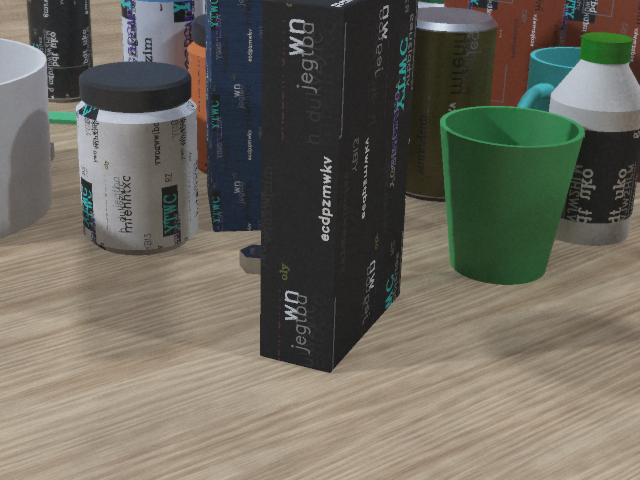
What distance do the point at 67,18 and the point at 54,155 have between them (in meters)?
0.163

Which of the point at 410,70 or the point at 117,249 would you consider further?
the point at 117,249

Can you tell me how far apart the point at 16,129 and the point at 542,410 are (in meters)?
0.353

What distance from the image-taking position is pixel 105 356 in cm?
52.7

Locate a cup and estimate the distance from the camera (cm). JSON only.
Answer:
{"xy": [505, 189], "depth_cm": 58.6}

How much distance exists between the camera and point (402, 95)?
1.772ft

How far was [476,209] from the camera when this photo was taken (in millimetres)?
599

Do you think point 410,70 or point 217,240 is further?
point 217,240

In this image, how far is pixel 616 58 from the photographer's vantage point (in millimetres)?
643

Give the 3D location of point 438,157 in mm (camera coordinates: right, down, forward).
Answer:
(79, -55, 722)

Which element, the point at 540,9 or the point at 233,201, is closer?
the point at 233,201

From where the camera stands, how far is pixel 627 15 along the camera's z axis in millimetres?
753

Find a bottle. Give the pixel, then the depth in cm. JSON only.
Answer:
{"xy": [605, 142], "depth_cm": 64.7}

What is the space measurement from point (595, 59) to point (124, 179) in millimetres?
288

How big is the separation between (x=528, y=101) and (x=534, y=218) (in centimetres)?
13.1

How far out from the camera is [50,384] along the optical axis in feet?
1.643

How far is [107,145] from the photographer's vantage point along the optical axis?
60.9 centimetres

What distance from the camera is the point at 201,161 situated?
0.767 m

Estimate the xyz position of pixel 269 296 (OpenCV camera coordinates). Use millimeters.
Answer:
(-24, 27, 516)
